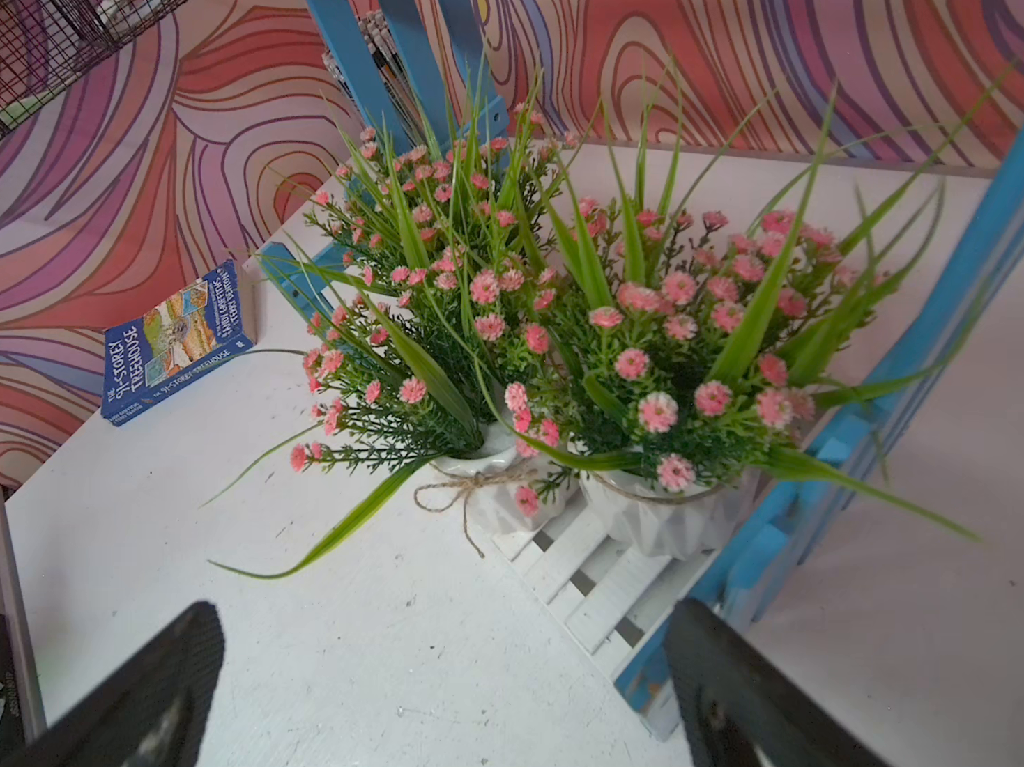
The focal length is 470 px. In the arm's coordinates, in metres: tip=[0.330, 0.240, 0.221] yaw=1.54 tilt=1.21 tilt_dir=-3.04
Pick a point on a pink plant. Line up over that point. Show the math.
Pink plant: pixel (659, 404)
Going straight down, the gripper lands at: (583, 733)
Error right in the image ≈ 0.055 m
Error up in the image ≈ 0.059 m
Image right, in the arm's axes = (cos(yaw), sin(yaw)) = (cos(1.54), sin(1.54)) = (0.031, 1.000)
Image up, in the arm's axes = (-sin(yaw), cos(yaw)) = (-1.000, 0.031)
Move = error right × image right + error up × image up = 0.055 × (0.031, 1.000) + 0.059 × (-1.000, 0.031) = (-0.057, 0.057) m
Target = tip + move = (0.330, 0.240) + (-0.057, 0.057) = (0.273, 0.297) m
Length of the move = √((-0.057)² + 0.057²) = 0.081 m
Lined up before the move (within 0.02 m)? 0.081 ≥ 0.02, so no
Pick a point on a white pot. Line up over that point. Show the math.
White pot: pixel (682, 523)
Going straight down, the gripper lands at: (583, 733)
Error right in the image ≈ 0.066 m
Error up in the image ≈ 0.065 m
Image right, in the arm's axes = (cos(yaw), sin(yaw)) = (cos(1.54), sin(1.54)) = (0.031, 1.000)
Image up, in the arm's axes = (-sin(yaw), cos(yaw)) = (-1.000, 0.031)
Move = error right × image right + error up × image up = 0.066 × (0.031, 1.000) + 0.065 × (-1.000, 0.031) = (-0.063, 0.068) m
Target = tip + move = (0.330, 0.240) + (-0.063, 0.068) = (0.267, 0.308) m
Length of the move = √((-0.063)² + 0.068²) = 0.093 m
Lined up before the move (within 0.02 m)? 0.093 ≥ 0.02, so no
